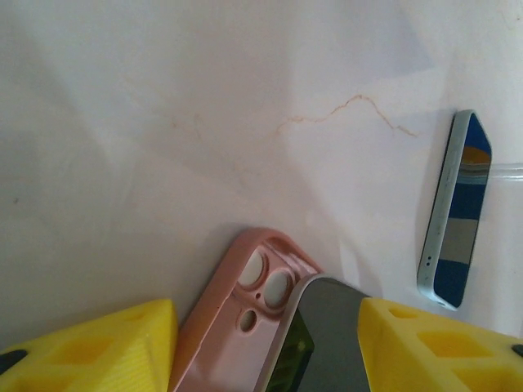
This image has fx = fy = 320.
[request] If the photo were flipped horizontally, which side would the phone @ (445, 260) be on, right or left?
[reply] left
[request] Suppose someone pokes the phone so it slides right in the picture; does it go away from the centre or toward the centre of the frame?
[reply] away from the centre
